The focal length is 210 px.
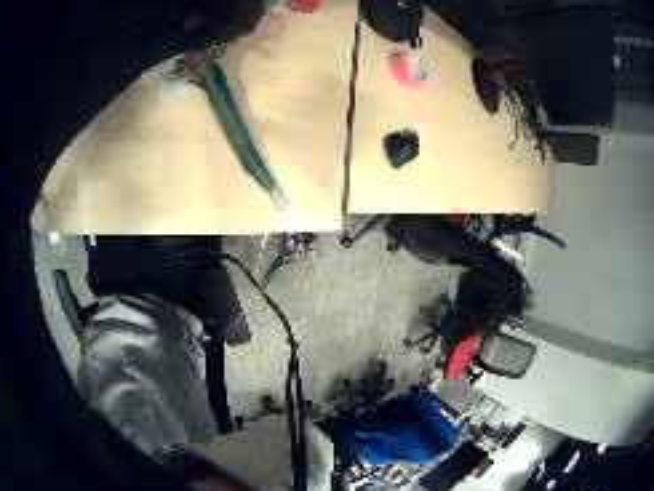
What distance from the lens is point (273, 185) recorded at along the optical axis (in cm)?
23.9

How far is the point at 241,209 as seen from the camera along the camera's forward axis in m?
0.23

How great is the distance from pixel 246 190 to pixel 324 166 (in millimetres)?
107

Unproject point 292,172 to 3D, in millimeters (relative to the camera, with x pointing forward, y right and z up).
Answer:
(254, -47, 93)

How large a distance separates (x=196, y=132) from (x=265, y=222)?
13.7 centimetres

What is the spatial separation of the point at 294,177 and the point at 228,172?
3.27 inches

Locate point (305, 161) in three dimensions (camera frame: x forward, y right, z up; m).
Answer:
(0.257, -0.030, 0.109)

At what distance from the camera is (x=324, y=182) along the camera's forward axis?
10.70 inches

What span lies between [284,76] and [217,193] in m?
0.18

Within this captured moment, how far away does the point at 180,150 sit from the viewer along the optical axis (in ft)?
0.64

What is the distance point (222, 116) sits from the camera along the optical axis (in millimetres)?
191

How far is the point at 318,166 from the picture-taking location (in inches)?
10.43

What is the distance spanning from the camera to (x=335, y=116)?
0.26 m

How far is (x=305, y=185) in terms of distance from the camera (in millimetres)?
264

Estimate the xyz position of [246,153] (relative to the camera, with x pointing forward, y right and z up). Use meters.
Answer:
(0.212, -0.094, 0.100)

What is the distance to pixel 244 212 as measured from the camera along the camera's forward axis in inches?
9.28
